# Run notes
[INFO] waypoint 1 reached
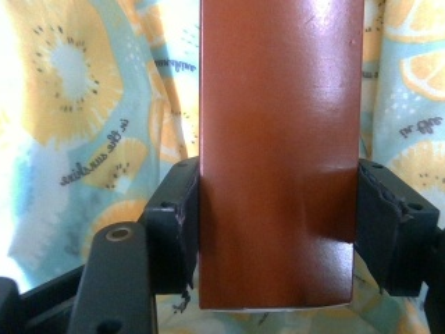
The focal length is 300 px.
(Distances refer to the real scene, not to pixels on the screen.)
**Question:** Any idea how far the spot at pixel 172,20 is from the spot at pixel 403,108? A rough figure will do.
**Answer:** ~11 cm

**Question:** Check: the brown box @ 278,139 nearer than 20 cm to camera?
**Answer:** Yep

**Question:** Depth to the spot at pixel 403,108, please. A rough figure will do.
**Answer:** ~11 cm

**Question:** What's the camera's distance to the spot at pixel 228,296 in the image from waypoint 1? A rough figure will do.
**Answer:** ~8 cm

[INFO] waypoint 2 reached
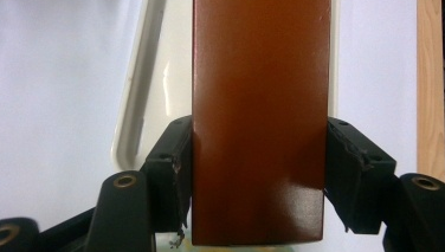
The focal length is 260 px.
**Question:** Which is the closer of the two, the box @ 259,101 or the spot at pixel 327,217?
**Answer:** The box @ 259,101

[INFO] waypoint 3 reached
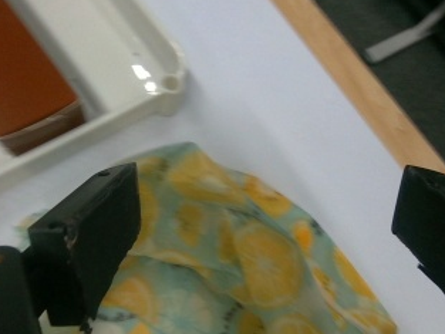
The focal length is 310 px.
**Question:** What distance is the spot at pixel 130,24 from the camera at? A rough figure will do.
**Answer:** ~26 cm

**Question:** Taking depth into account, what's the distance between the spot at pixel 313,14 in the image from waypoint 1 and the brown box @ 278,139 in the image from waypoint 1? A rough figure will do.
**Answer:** ~4 cm

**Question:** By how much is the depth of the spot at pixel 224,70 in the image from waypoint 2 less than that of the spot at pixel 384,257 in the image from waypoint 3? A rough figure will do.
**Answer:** 19 cm

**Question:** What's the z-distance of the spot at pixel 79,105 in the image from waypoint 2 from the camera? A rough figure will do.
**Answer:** ~24 cm

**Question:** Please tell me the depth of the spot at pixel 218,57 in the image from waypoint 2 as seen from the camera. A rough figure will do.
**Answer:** ~8 cm

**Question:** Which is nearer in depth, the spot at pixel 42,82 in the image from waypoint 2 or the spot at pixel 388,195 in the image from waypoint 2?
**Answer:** The spot at pixel 388,195 in the image from waypoint 2

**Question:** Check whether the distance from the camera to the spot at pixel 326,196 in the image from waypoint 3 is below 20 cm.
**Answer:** Nope

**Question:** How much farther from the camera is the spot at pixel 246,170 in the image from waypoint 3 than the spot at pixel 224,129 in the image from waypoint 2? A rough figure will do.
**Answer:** 18 cm

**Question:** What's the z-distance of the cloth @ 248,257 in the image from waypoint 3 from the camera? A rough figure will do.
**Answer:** ~19 cm

